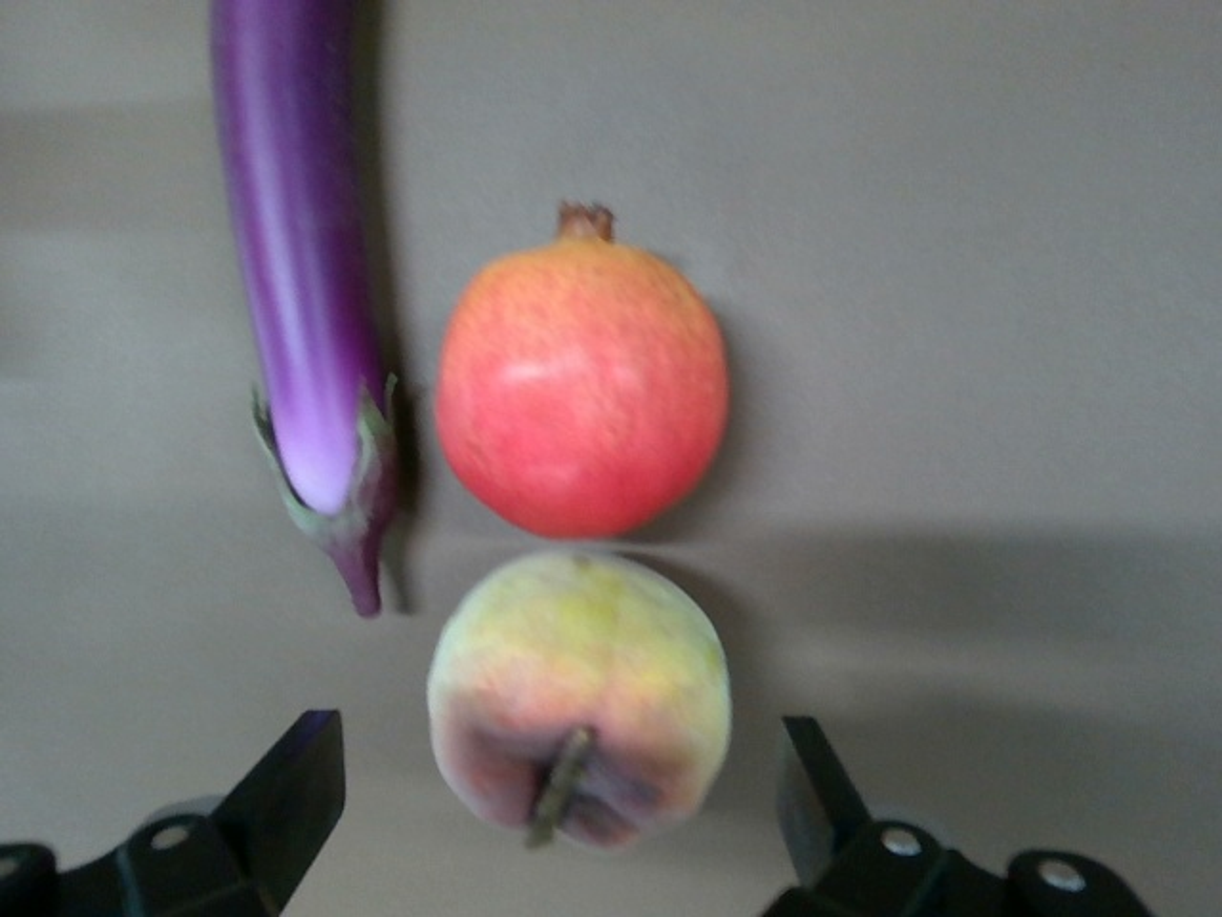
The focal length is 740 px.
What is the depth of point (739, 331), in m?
0.230
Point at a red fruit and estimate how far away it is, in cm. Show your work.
Pixel: (583, 386)
Edges: (474, 280), (686, 492)
Span in the image = √((686 - 474)² + (492 - 280)²) = 300 px
Actual span ≈ 7.5 cm
Distance = focal length · actual span / span in the image = 740 · 7.5 / 300 = 18.5 cm
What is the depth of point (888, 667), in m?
0.224
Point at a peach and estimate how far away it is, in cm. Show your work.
Pixel: (579, 682)
Edges: (428, 699), (730, 699)
Span in the image = 730 - 428 = 302 px
Actual span ≈ 7.7 cm
Distance = focal length · actual span / span in the image = 740 · 7.7 / 302 = 18.9 cm
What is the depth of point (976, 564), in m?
0.218
